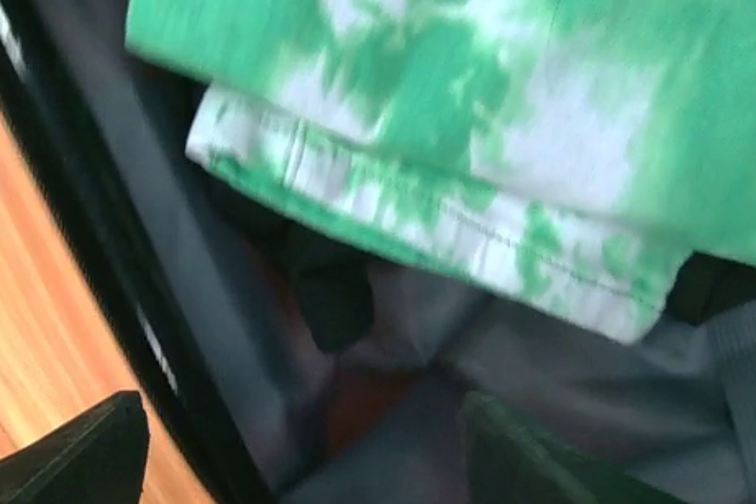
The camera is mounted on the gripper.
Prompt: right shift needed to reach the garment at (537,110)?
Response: Yes

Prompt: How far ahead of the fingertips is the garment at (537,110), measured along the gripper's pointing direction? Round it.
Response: Approx. 7 centimetres

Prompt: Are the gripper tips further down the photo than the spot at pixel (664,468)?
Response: No

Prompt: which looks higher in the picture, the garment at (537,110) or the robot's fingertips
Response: The garment at (537,110)

